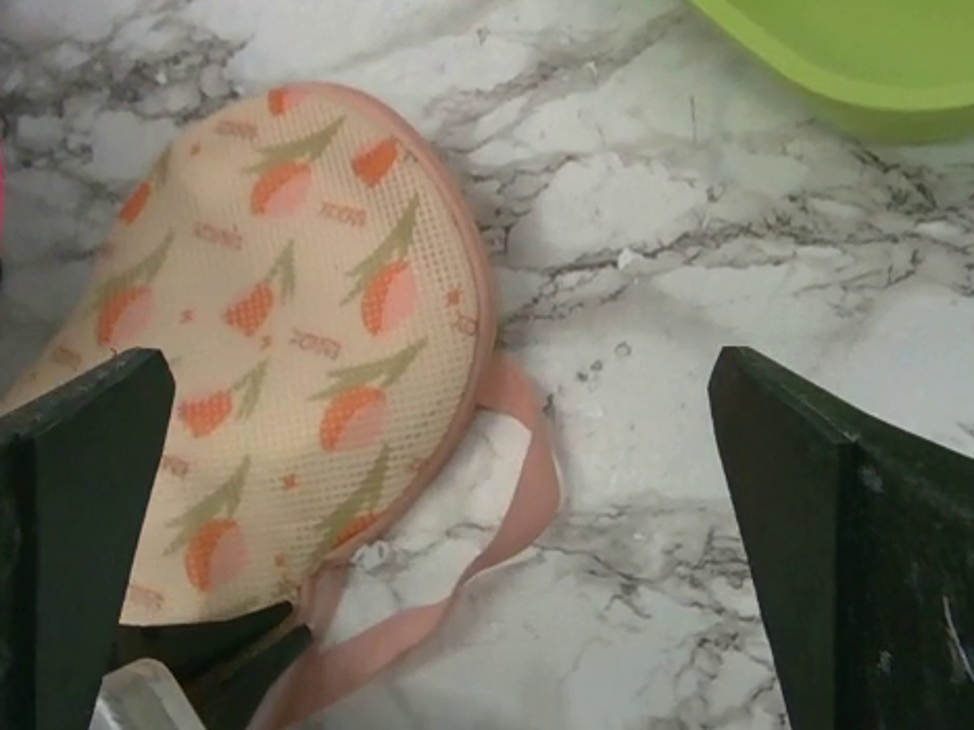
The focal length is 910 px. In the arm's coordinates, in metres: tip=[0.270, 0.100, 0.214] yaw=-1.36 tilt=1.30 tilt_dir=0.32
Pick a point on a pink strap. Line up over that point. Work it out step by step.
Pink strap: at (336, 672)
Going straight down, the gripper lands at: (656, 508)
Gap right in the image ≈ -0.127 m
Gap up in the image ≈ -0.055 m
Image right, in the arm's axes = (cos(yaw), sin(yaw)) = (cos(-1.36), sin(-1.36)) = (0.209, -0.978)
Image up, in the arm's axes = (-sin(yaw), cos(yaw)) = (0.978, 0.209)
Move = gap right · image right + gap up · image up = -0.127 · (0.209, -0.978) + (-0.055) · (0.978, 0.209) = (-0.080, 0.113) m
Target = tip + move = (0.270, 0.100) + (-0.080, 0.113) = (0.190, 0.213) m
Distance to move = √((-0.080)² + 0.113²) = 0.138 m
Already lined up (within 0.02 m)? 0.138 ≥ 0.02, so no
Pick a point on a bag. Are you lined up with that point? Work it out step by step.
Bag: at (295, 272)
Going straight down, the gripper lands at: (656, 508)
Gap right in the image ≈ -0.127 m
Gap up in the image ≈ 0.093 m
Image right, in the arm's axes = (cos(yaw), sin(yaw)) = (cos(-1.36), sin(-1.36)) = (0.209, -0.978)
Image up, in the arm's axes = (-sin(yaw), cos(yaw)) = (0.978, 0.209)
Move = gap right · image right + gap up · image up = -0.127 · (0.209, -0.978) + 0.093 · (0.978, 0.209) = (0.064, 0.144) m
Target = tip + move = (0.270, 0.100) + (0.064, 0.144) = (0.334, 0.244) m
Distance to move = √(0.064² + 0.144²) = 0.158 m
Lined up (within 0.02 m)? 0.158 ≥ 0.02, so no
